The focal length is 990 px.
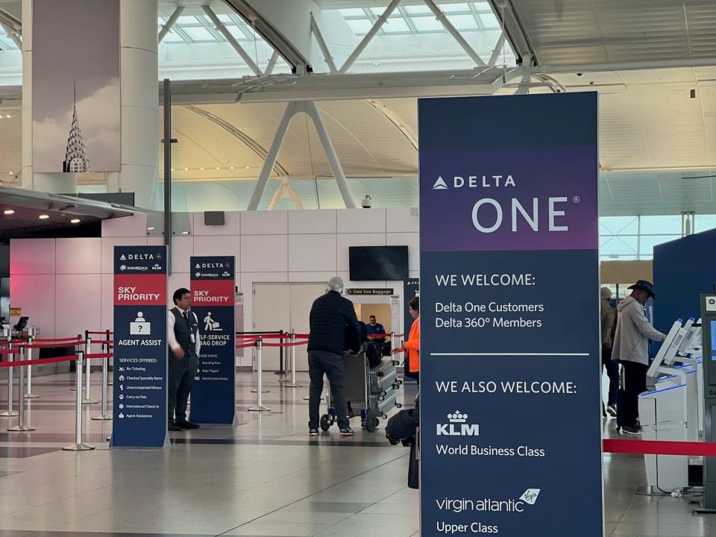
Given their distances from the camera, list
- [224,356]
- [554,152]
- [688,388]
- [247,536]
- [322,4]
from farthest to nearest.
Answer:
[322,4] > [224,356] > [688,388] > [247,536] > [554,152]

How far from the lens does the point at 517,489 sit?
13.7 ft

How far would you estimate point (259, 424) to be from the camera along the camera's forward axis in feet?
42.3

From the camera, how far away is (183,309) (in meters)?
12.0

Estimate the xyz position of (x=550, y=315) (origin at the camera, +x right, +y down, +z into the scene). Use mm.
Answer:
(811, 199, 4160)

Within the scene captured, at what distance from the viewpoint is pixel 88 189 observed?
34.8 meters

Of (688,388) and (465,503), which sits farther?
(688,388)

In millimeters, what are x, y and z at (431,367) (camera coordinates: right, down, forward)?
(316, 425, 4254)

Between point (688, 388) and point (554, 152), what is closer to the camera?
point (554, 152)

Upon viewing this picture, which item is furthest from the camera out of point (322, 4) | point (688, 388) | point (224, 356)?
point (322, 4)

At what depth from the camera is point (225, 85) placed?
24.7m

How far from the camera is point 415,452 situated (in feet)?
15.9

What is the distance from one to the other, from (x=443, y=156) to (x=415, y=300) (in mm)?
6633

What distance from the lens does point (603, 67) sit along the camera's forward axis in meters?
21.5

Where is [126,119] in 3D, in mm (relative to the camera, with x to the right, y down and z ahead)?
(-5185, -3332, 22141)

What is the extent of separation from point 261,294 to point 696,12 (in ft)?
43.1

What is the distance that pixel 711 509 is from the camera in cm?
699

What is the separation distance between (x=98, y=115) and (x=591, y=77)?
13.1 metres

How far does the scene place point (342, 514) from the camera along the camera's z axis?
6.87 m

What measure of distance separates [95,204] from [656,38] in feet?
41.4

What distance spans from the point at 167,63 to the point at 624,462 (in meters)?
25.8

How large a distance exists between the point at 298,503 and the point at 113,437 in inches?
157
